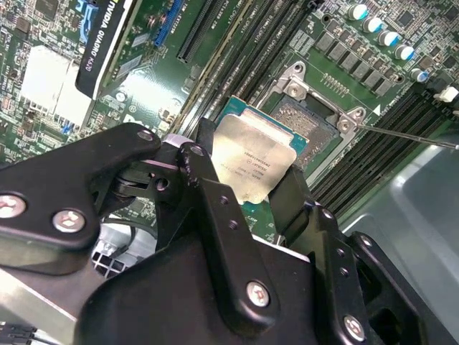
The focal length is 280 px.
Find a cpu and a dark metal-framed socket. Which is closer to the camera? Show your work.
Cpu: at (252, 162), depth: about 14.5 cm
Dark metal-framed socket: at (309, 119), depth: about 20.8 cm
Compare the depths: 14.5 < 20.8
Closer: cpu
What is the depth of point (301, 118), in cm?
20.7
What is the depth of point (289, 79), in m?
0.193
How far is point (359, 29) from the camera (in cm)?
17.8
